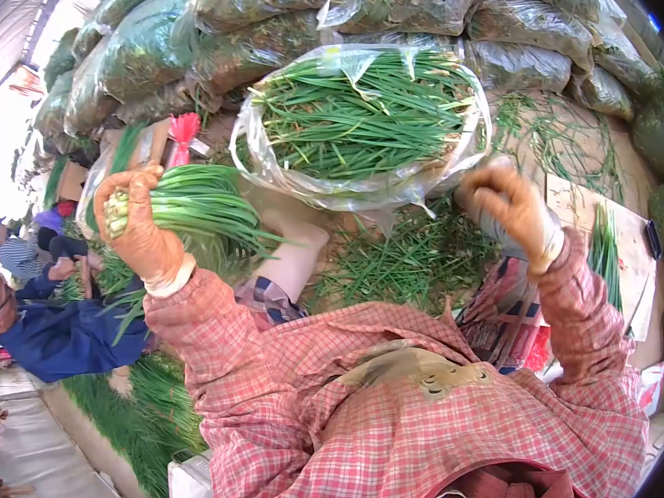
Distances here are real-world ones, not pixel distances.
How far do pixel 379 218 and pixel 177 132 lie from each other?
814 millimetres

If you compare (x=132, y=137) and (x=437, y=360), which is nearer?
(x=437, y=360)

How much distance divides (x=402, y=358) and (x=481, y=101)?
0.593 m

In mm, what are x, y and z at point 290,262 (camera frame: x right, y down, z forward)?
(-109, 34, 688)

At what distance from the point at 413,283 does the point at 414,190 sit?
1.072ft

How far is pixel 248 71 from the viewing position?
2.546 ft

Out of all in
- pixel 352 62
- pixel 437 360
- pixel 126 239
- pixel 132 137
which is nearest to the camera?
pixel 126 239

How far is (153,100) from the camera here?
81.3 cm

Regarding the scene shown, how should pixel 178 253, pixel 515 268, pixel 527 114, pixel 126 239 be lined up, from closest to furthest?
1. pixel 126 239
2. pixel 178 253
3. pixel 515 268
4. pixel 527 114

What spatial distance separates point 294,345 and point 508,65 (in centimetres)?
114.6

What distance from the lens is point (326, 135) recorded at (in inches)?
20.44

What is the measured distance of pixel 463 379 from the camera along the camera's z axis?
0.234 m

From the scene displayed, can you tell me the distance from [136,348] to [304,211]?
898 millimetres

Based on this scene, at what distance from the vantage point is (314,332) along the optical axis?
1.567 ft

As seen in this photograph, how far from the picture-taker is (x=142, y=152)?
2.637 feet

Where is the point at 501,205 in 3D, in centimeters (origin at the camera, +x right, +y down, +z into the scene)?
(17.6, -4.4, 23.3)

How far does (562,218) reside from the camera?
0.424 metres

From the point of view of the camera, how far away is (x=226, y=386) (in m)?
0.237

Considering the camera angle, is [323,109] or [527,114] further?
[527,114]

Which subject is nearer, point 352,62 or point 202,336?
point 202,336

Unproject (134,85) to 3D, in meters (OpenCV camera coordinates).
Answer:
(-0.744, -0.632, 0.658)

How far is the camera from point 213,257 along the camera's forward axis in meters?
0.457

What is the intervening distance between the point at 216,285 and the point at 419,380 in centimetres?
24.7
